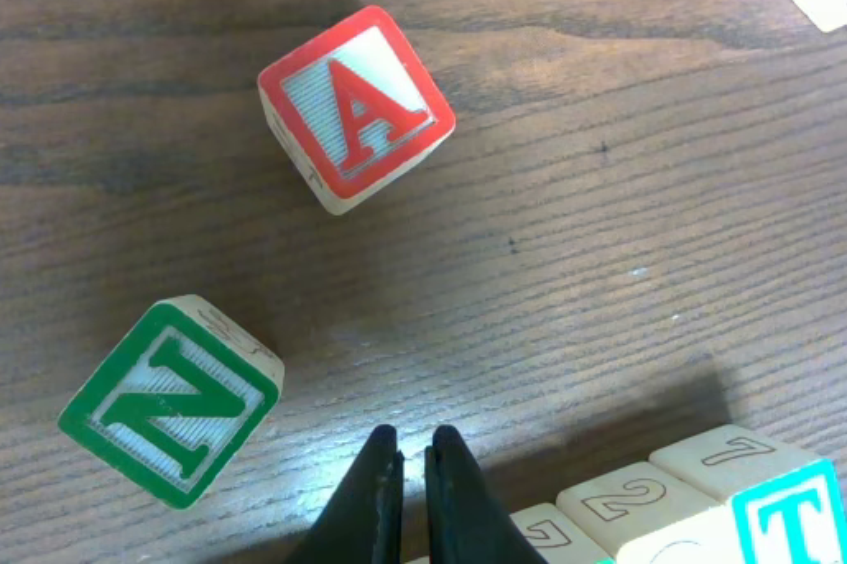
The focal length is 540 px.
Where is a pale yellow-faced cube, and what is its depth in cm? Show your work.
Location: (648, 517)
Opposite edges: (563, 513), (727, 513)
Size in the image = 727 - 563 = 164 px
True size: about 3.7 cm
Depth = focal length * true size / size in the image = 540 * 3.7 / 164 = 12.2 cm
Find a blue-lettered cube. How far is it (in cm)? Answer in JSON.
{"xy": [770, 479], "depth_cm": 12.3}
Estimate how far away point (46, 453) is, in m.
0.119
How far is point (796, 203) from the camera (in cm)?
16.1
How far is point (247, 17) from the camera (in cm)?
12.9
